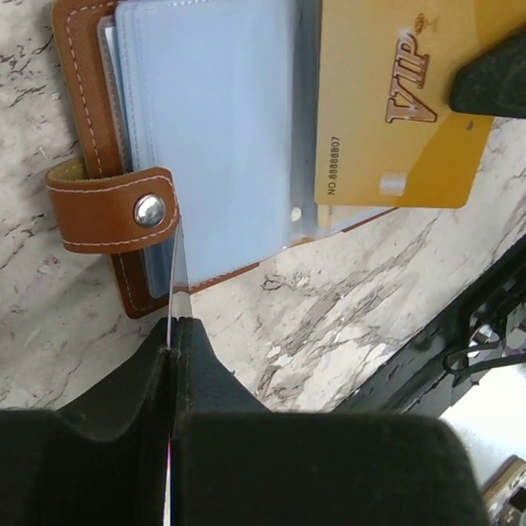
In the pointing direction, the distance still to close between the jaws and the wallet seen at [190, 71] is 48 mm.
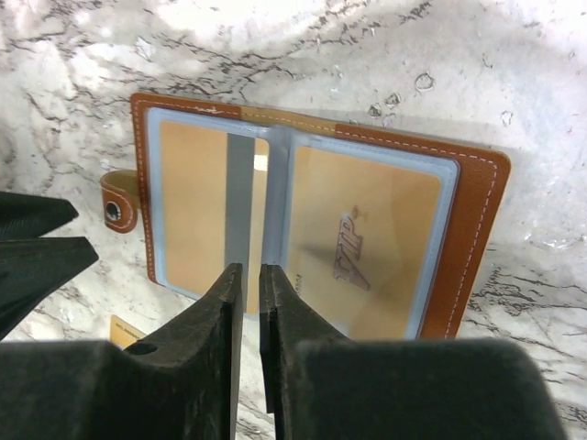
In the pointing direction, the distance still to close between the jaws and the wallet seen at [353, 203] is 21 mm.
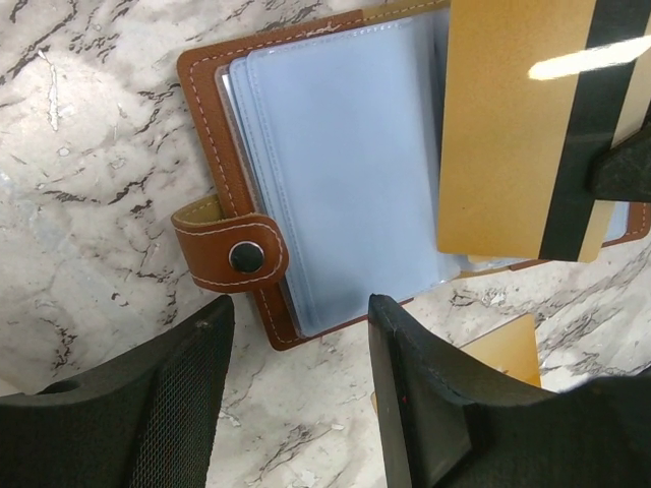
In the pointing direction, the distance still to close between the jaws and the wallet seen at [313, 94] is 36 mm.
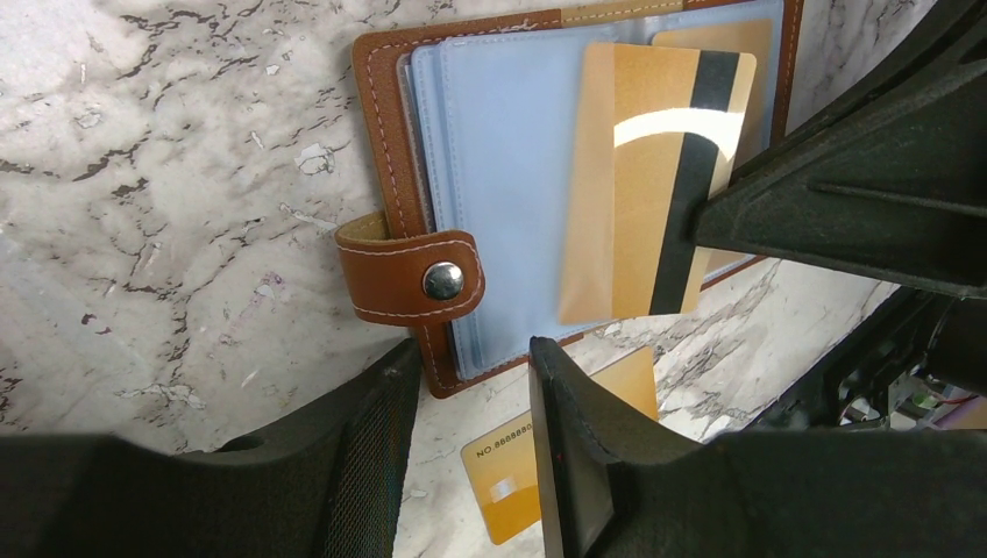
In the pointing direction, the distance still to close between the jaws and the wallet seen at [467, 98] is 35 mm.
